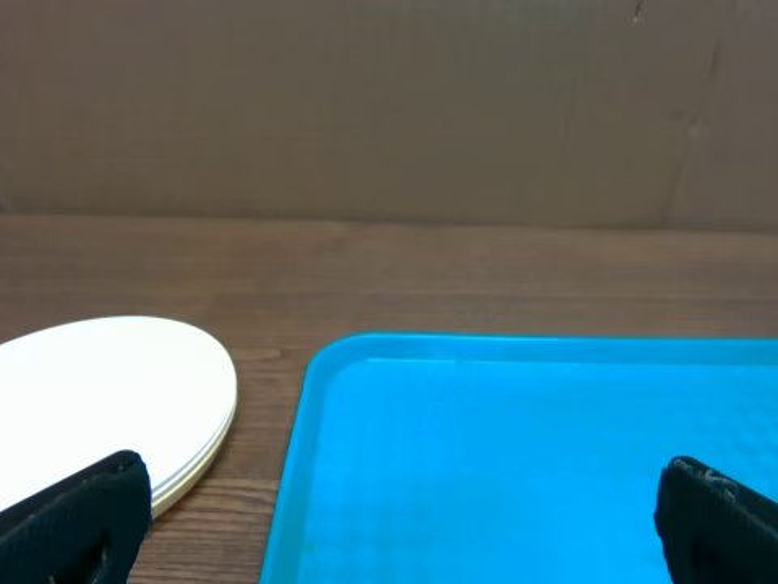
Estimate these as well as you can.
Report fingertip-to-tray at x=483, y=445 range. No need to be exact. approx 24 centimetres
